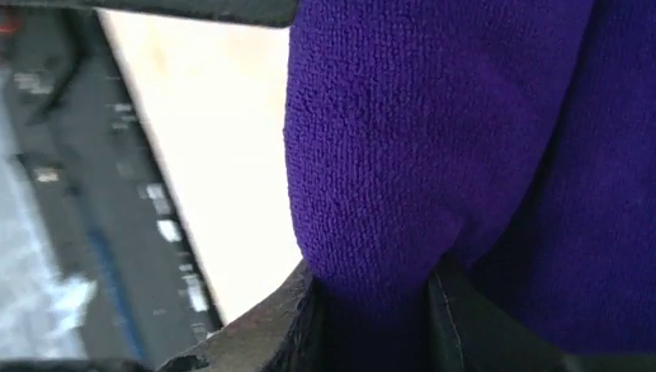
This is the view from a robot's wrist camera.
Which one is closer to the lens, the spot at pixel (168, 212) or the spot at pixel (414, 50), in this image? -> spot at pixel (414, 50)
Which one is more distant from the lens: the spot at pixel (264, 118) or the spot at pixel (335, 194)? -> spot at pixel (264, 118)
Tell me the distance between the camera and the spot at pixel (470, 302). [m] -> 0.099
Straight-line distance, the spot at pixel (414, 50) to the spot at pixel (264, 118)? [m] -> 0.120
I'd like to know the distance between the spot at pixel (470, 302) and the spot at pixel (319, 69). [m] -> 0.052
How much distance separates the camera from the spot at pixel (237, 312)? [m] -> 0.235
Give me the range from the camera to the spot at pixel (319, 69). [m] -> 0.103
